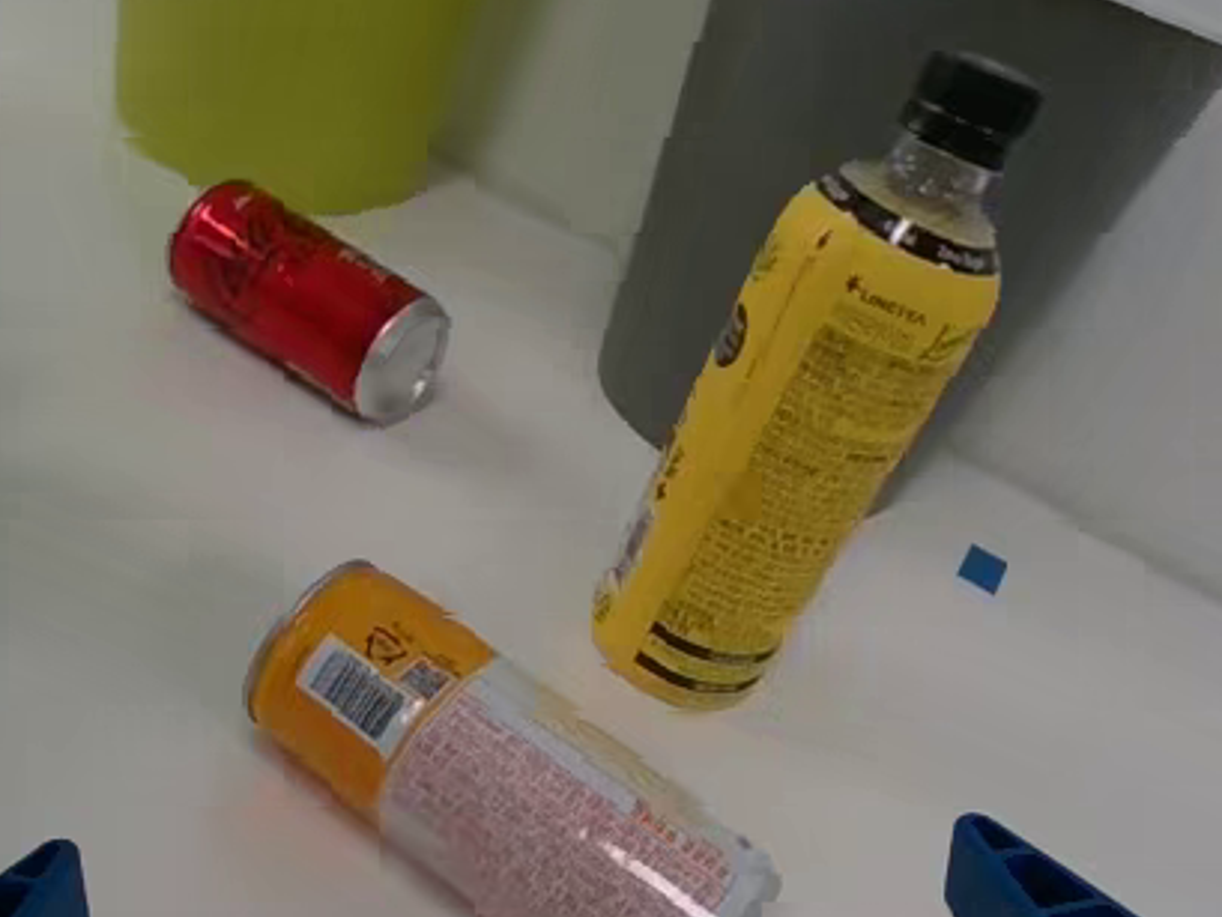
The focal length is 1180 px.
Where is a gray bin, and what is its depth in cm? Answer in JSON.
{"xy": [820, 132], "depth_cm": 41.6}
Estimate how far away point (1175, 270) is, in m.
0.540
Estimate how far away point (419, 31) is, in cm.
54.9
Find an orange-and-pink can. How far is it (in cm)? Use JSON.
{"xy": [515, 802], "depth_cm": 26.6}
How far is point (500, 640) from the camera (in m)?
0.378
